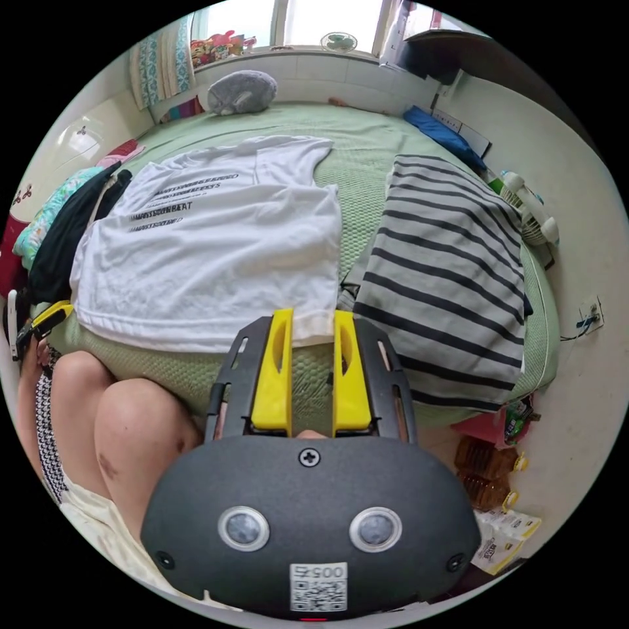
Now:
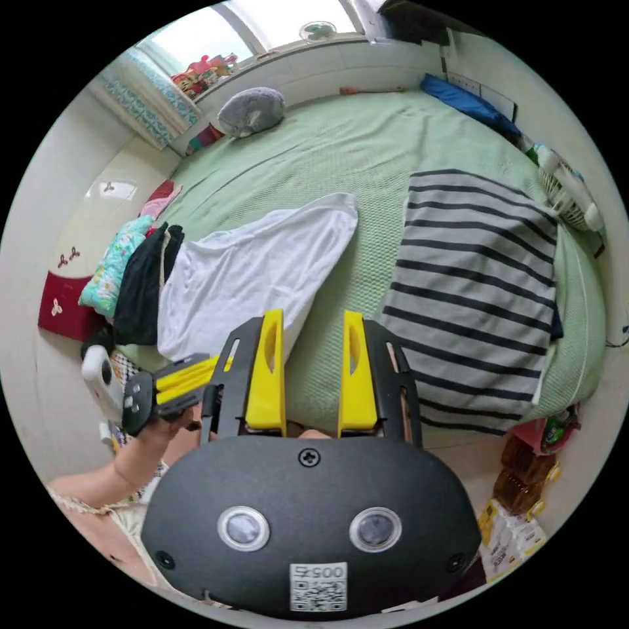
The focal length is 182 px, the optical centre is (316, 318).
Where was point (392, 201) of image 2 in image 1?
[373, 175]
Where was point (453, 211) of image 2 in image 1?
[437, 184]
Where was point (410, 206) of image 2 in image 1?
[396, 174]
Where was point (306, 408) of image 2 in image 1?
hidden
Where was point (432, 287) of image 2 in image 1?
[424, 236]
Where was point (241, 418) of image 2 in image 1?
on the gripper
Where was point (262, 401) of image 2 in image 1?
moved
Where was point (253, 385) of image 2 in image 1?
moved
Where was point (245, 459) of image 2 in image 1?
on the gripper
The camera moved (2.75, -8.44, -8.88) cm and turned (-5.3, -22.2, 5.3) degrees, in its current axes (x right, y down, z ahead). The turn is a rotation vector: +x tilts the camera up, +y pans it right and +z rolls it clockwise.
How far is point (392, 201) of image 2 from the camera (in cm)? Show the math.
Same point in image 1: (373, 175)
Lens distortion: too large to triangulate
Depth by eye ~ 27.4 cm
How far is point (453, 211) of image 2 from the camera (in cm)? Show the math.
Same point in image 1: (437, 184)
Lens distortion: too large to triangulate
Depth by eye ~ 18.3 cm
